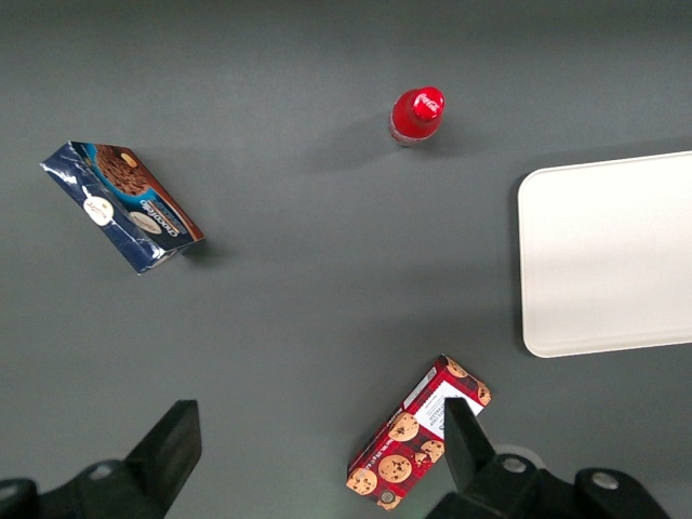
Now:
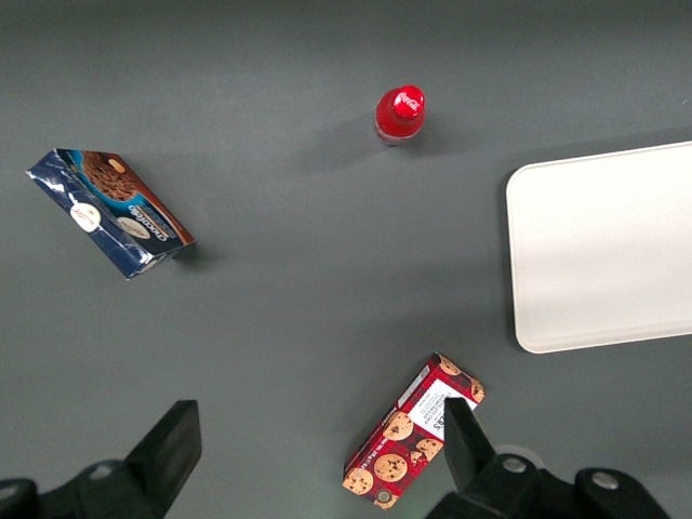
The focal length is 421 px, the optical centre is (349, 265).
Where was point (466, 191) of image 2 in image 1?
[478, 194]
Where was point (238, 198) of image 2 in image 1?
[249, 195]
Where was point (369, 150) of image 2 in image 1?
[382, 151]
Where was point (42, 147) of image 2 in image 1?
[55, 140]
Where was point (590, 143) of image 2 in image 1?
[603, 148]
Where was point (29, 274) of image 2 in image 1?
[38, 266]
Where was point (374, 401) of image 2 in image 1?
[380, 402]
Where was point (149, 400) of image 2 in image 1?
[155, 396]
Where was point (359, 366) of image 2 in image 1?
[366, 366]
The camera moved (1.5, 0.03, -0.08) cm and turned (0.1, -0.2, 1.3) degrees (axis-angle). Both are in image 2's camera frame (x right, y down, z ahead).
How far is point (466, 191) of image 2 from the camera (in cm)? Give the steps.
Match in image 1: (478, 194)
Lens distortion: small
With the camera's turn undone = (478, 194) rotated by (-0.1, 0.2, -1.3) degrees = (478, 192)
Shift in x = 478 − 466 = 12 px
Pixels from centre = 478 − 349 = 129 px
Depth = (focal length × move right − pixels from centre × move ahead) / shift = (421 × 1.5 − 129 × (-0.08)) / 12 = (631.5 − (-10.32)) / 12 = 641.82 / 12 = 53.5 cm
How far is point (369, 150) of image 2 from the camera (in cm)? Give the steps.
Match in image 1: (382, 151)
Lens distortion: small
With the camera's turn undone = (382, 151) rotated by (-0.1, 0.2, -1.3) degrees = (381, 151)
Shift in x = 381 − 369 = 12 px
Pixels from centre = 381 − 349 = 32 px
Depth = (focal length × move right − pixels from centre × move ahead) / shift = (421 × 1.5 − 32 × (-0.08)) / 12 = (631.5 − (-2.56)) / 12 = 634.06 / 12 = 52.8 cm
